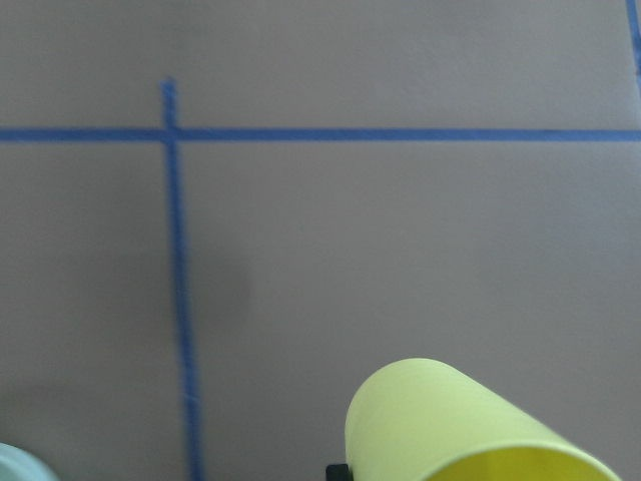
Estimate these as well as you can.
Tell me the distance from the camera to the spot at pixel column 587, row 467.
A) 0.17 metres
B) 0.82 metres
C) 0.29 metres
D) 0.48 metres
A)
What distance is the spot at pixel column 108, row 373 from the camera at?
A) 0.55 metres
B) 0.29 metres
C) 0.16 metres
B)
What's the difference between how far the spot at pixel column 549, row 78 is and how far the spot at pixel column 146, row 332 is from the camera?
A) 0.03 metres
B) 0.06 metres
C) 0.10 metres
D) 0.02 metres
B)
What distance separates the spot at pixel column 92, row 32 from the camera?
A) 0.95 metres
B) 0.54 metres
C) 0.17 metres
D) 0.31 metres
D)
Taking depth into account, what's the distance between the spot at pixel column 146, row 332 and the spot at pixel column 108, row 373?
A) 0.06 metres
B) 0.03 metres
B)
